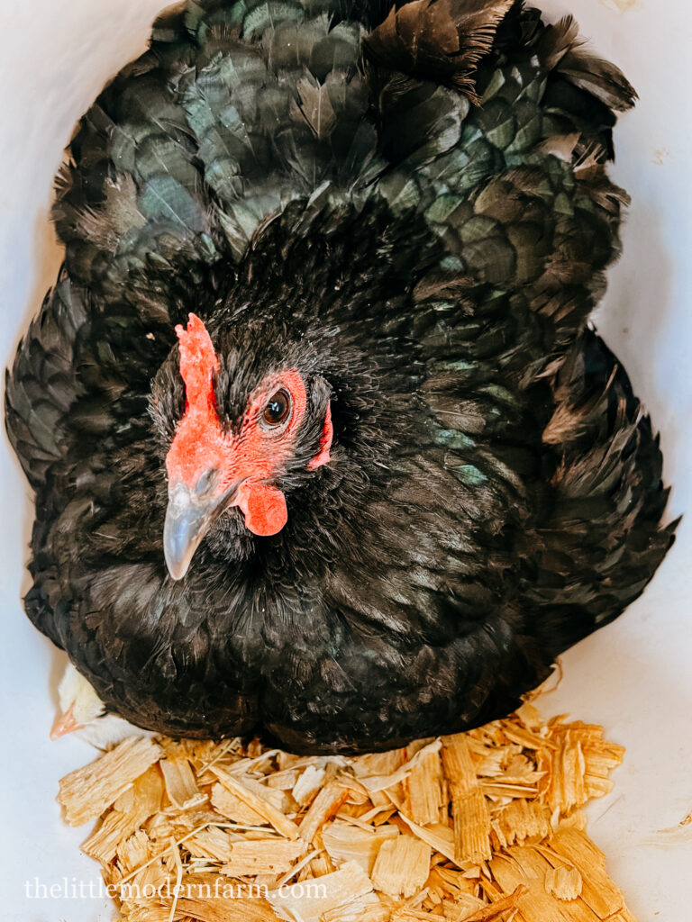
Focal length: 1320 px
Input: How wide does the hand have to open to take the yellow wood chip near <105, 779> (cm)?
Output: roughly 1.8 cm
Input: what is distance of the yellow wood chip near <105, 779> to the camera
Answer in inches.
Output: Close to 22.1 in.
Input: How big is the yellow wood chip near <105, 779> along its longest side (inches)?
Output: 1.9 in end to end.
